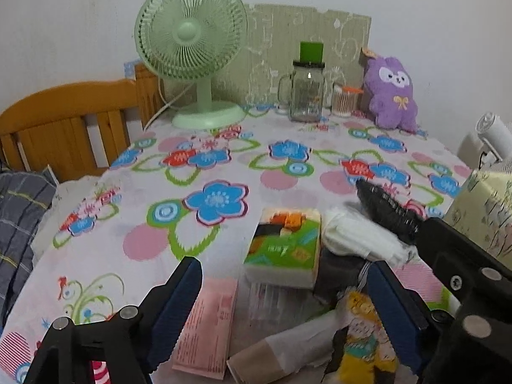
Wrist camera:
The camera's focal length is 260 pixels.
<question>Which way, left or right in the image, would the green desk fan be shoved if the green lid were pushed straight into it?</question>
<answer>Left.</answer>
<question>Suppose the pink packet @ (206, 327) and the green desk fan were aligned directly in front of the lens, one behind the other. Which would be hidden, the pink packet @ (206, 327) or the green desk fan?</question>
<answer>The green desk fan.</answer>
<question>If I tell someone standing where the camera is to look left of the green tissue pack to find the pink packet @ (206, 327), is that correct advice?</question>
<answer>Yes.</answer>
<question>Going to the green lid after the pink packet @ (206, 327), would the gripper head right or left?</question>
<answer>Right.</answer>
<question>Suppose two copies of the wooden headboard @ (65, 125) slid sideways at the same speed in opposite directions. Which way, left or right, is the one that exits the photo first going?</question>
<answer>Left.</answer>
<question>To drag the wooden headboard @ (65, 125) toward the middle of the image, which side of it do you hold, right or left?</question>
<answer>Right.</answer>
